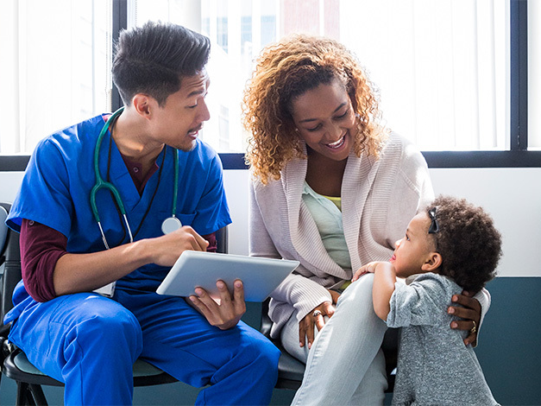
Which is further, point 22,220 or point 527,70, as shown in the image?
point 527,70

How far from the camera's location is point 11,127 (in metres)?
2.22

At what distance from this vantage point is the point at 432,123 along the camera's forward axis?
81.1 inches

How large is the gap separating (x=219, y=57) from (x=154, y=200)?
83 centimetres

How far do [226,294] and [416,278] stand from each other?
1.42 ft

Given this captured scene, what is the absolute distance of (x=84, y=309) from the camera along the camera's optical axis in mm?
1202

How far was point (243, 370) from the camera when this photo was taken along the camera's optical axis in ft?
4.20

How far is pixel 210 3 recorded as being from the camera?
2.12m

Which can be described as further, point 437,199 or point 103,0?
point 103,0

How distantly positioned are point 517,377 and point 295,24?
1502 millimetres

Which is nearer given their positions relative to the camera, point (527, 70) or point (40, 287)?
point (40, 287)

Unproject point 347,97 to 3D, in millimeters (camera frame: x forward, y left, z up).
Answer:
(1498, -204, 281)

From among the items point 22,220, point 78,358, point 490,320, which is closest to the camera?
point 78,358

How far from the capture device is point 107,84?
2.20 m

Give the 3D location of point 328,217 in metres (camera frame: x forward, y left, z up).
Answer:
(1.58, -0.16, -0.04)

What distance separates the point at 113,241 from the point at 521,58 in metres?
1.54

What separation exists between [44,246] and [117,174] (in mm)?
254

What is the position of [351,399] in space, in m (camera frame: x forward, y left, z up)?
(1.23, -0.18, -0.43)

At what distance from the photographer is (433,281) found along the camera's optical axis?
1.26 m

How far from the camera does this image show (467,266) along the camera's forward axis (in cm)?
126

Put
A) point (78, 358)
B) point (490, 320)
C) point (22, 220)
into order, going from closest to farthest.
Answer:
point (78, 358), point (22, 220), point (490, 320)

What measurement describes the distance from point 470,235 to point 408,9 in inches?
43.4

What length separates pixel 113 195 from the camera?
1.42m
